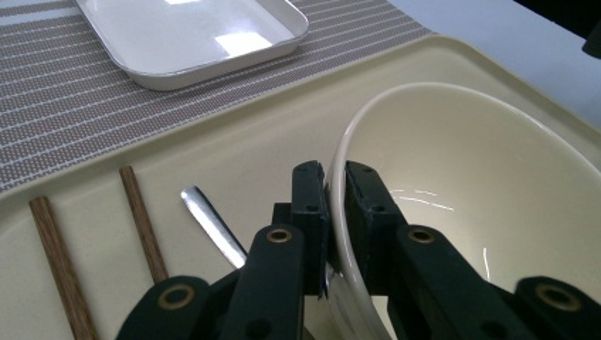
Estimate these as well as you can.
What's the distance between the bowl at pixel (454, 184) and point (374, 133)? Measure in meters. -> approx 0.064 meters
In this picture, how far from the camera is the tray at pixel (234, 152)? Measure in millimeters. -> Estimated at 181 millimeters.
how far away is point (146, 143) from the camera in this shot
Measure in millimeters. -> 162 millimeters.
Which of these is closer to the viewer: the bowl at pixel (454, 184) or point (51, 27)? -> Going with the bowl at pixel (454, 184).
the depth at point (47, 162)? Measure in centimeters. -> Depth: 16.0 centimeters.
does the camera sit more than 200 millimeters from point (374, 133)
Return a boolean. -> false
